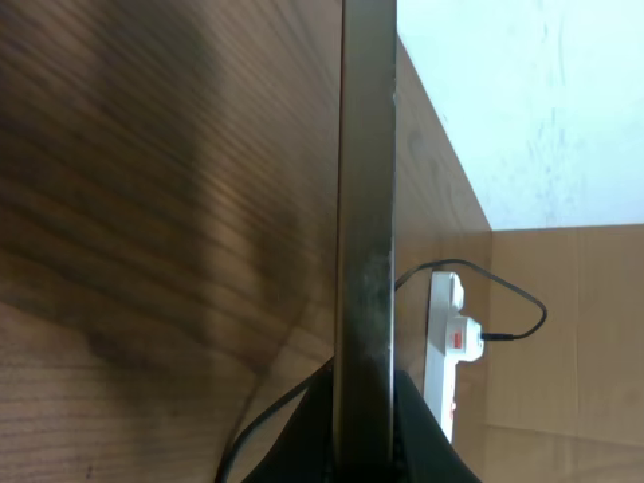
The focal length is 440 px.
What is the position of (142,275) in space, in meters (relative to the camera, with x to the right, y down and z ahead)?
(-0.071, 0.014, 0.183)

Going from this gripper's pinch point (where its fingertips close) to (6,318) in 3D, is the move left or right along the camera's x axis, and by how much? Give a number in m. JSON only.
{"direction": "left", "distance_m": 0.105}

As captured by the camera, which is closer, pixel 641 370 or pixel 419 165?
pixel 419 165

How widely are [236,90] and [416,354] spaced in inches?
13.73

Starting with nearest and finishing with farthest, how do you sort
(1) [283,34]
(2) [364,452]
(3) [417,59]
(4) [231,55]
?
(2) [364,452] < (4) [231,55] < (1) [283,34] < (3) [417,59]

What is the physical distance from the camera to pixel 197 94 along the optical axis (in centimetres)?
21.0

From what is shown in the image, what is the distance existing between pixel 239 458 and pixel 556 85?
49.0cm

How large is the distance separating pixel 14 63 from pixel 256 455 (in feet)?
0.67

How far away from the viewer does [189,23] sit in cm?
20.7

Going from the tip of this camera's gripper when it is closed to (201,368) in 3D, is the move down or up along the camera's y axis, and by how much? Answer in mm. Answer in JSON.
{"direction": "down", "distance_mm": 25}

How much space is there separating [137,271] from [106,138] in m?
0.05

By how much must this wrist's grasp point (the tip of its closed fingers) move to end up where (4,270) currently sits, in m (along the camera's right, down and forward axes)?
(-0.105, -0.025, 0.047)

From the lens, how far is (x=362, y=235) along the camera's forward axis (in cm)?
6.5

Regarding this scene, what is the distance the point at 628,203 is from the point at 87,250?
0.84 meters

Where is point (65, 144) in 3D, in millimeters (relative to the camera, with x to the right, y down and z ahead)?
(-87, -33, 158)

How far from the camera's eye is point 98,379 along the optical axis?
0.17 m

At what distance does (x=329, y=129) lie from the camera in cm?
31.7

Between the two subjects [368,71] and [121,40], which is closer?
[368,71]

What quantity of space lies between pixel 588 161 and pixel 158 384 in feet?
2.15

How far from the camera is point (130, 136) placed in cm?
17.9

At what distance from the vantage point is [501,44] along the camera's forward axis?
1.415 feet

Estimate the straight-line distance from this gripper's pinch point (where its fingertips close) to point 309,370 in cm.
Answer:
19.9

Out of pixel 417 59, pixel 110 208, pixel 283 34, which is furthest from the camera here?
pixel 417 59

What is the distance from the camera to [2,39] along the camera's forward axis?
0.14 metres

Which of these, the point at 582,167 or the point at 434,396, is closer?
the point at 434,396

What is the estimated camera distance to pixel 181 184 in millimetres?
201

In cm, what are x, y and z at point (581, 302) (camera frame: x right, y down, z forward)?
(51.7, 12.2, 81.6)
